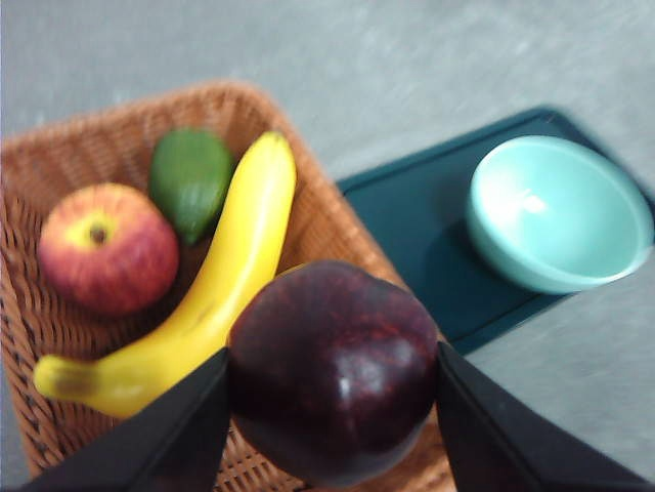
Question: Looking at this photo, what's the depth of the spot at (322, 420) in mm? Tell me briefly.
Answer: 100 mm from the camera.

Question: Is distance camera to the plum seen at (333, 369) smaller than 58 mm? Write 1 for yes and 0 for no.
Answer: 0

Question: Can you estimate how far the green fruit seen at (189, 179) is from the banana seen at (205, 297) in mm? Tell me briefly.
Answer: Looks like 76 mm.

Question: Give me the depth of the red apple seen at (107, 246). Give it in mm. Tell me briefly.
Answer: The red apple seen at (107, 246) sits about 241 mm away.

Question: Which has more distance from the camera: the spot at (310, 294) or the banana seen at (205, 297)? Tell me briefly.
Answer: The banana seen at (205, 297) sits farther back.

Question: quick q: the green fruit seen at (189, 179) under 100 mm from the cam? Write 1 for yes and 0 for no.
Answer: 0

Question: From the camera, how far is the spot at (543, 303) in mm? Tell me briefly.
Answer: 340 mm, roughly.

